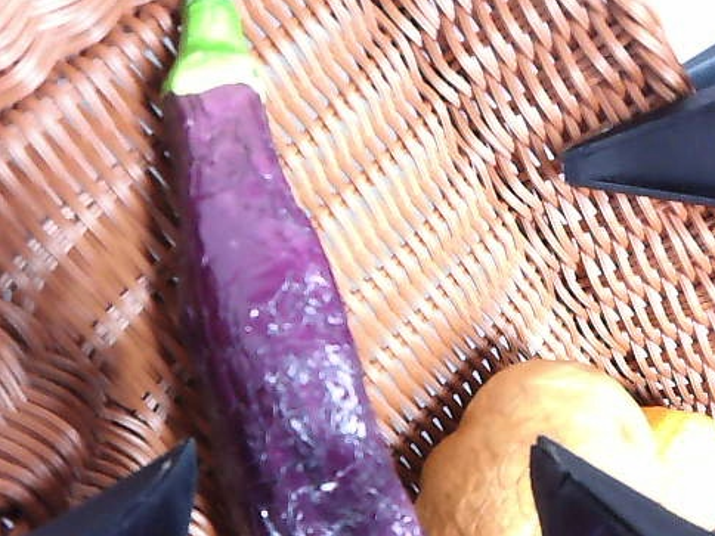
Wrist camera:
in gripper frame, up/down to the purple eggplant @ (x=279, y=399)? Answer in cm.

2.0 centimeters up

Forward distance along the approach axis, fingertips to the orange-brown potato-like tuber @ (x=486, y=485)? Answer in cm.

1.0 centimeters

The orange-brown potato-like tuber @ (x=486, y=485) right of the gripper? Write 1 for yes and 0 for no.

1

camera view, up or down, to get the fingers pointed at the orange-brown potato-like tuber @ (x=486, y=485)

down

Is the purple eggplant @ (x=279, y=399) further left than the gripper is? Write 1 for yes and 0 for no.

1

